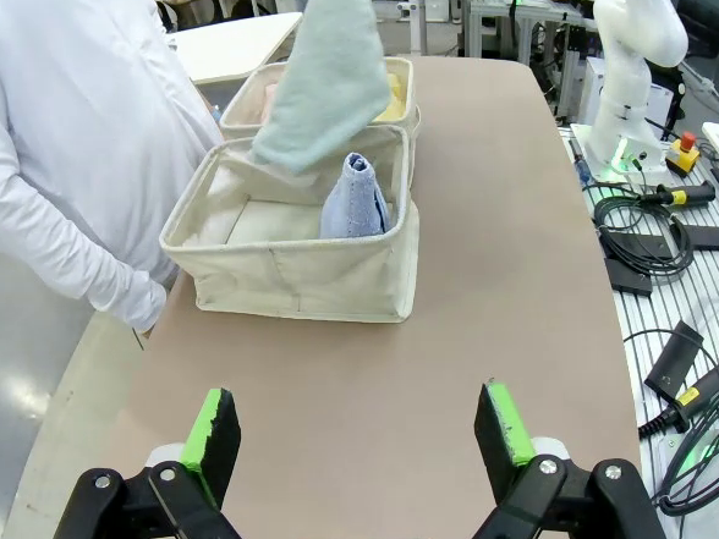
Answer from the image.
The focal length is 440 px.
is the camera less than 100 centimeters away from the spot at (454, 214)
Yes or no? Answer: Yes.
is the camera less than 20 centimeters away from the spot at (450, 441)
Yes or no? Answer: No.
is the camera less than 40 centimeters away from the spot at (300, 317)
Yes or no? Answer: No.
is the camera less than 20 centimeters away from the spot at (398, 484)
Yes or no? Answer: No.
